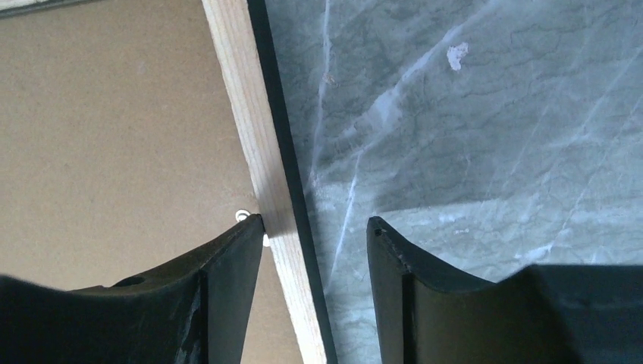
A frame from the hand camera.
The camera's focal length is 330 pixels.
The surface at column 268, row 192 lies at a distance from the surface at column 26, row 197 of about 14.4 centimeters.
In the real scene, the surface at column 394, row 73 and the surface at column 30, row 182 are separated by 19.6 centimeters, point to point.
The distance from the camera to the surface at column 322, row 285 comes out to 18.8 centimeters.
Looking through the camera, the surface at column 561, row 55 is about 11.9 centimeters away.
